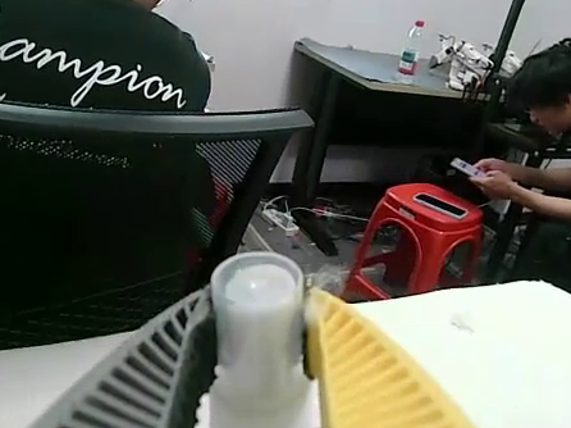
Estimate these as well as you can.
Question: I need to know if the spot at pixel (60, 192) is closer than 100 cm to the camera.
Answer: Yes

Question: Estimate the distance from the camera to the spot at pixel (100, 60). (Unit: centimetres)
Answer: Roughly 70.3 cm

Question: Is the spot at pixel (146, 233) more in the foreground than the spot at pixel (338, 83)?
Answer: Yes

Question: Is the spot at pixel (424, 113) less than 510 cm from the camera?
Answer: Yes

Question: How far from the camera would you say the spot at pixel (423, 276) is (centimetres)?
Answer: Roughly 176.3 cm

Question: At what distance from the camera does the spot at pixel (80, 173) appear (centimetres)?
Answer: Roughly 52.4 cm

